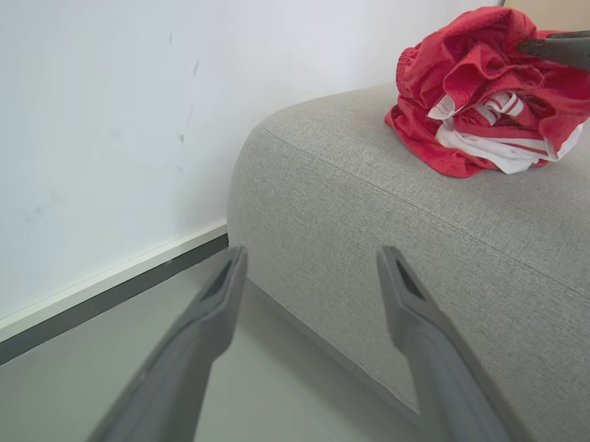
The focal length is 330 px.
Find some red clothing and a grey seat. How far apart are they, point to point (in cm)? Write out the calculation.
Red clothing: pixel (466, 64), depth ≈ 27.2 cm
Grey seat: pixel (556, 251), depth ≈ 27.0 cm
Offset across the image ≈ 17.6 cm
Depth offset = 27.2 − 27.0 = 0.2 cm
Distance = √(offset across the image² + depth offset²) = √(17.6² + 0.2²) = 17.6 cm
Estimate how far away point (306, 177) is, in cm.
35.9
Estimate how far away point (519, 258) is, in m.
0.274
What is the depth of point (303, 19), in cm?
54.4
